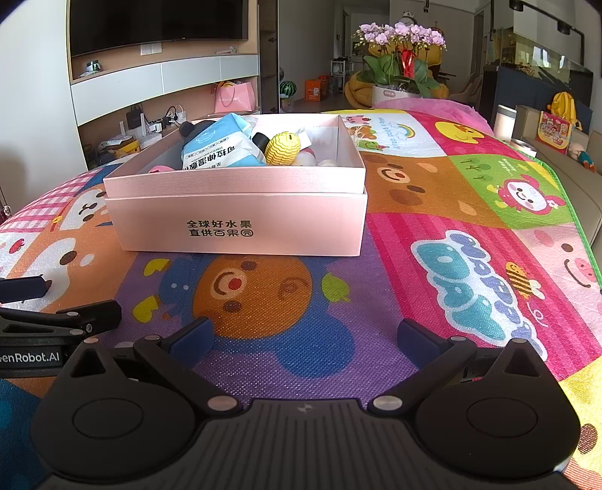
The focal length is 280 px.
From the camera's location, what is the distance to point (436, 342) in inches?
3.73

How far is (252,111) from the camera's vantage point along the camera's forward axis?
2.093 m

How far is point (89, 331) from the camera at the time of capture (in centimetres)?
11.8

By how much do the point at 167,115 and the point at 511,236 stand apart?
6.639 ft

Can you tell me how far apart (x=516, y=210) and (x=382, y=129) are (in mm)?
283

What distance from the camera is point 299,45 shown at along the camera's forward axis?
3.236 m

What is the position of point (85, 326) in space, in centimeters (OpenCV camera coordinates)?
(-12.0, 3.9, 11.4)

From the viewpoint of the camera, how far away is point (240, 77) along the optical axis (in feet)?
6.035

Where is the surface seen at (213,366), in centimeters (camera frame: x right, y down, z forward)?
(-4.8, 5.9, 13.4)

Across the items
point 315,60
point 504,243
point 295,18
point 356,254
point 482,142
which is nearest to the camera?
point 356,254

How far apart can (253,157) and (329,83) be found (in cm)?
512.3

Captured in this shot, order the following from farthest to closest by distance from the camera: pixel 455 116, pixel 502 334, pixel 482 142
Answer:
1. pixel 455 116
2. pixel 482 142
3. pixel 502 334

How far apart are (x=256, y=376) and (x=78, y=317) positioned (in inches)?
3.95

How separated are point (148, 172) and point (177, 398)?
22.5 cm

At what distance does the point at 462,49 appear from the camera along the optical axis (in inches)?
134.31

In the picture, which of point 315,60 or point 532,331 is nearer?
point 532,331

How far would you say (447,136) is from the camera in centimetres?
45.1

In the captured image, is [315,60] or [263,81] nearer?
[263,81]

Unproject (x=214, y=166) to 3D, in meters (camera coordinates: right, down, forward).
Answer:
(-0.065, -0.063, 0.187)

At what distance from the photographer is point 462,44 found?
3344 mm

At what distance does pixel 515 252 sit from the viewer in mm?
234

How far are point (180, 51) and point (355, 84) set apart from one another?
1202mm
